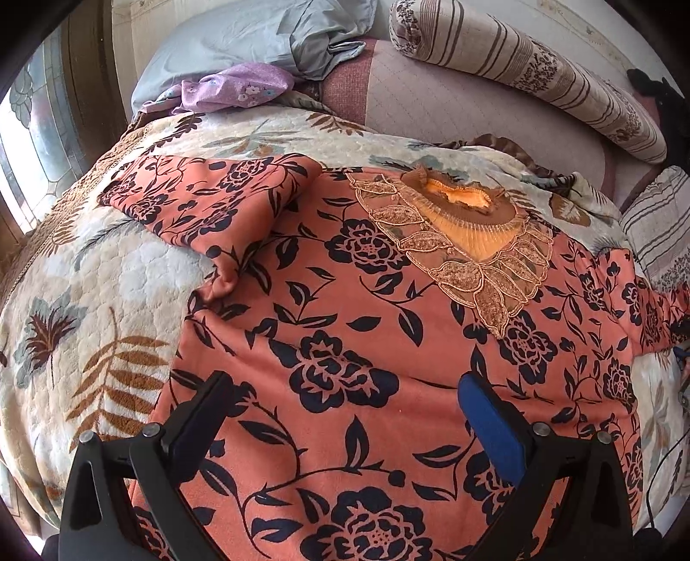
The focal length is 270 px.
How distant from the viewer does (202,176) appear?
27.4 cm

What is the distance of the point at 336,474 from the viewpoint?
127 mm

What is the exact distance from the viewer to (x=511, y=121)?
1.210ft

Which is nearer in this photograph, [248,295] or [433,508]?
[433,508]

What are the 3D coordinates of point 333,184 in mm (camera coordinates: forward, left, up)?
(283, 12, 127)

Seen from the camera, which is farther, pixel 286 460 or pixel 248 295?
pixel 248 295

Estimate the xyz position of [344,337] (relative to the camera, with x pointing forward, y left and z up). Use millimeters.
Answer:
(184, -1, -29)

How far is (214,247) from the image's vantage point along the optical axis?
0.534 feet

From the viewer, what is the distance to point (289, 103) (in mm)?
413

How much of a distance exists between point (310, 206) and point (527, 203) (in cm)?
35.1

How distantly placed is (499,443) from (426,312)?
138mm

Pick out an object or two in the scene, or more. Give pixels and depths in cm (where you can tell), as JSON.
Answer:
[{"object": "bed cover", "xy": [108, 311]}, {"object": "orange floral blouse", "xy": [345, 328], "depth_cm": 18.8}]

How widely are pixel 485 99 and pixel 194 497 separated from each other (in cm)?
67.8

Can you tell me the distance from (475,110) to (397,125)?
0.542ft

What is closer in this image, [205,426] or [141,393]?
[205,426]

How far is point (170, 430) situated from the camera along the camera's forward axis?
0.210ft

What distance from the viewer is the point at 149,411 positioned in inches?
5.24

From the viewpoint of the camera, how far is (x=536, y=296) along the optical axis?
0.737 feet
